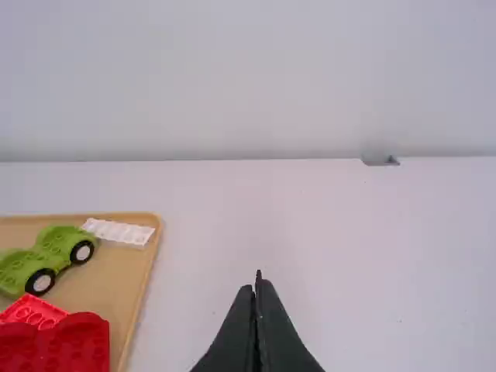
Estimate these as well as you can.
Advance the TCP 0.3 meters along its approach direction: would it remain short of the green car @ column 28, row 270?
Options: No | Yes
No
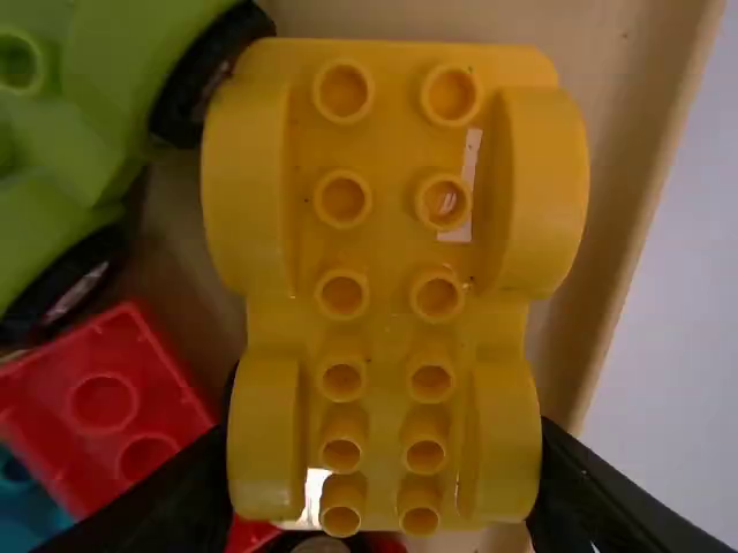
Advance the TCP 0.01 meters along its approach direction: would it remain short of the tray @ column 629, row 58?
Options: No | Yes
Yes
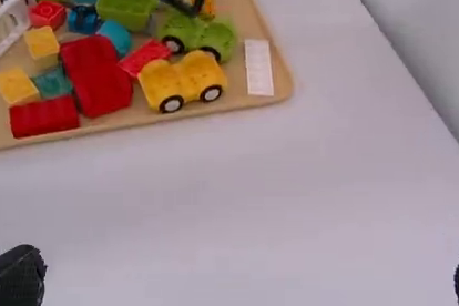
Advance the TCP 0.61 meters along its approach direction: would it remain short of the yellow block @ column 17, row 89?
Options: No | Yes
No
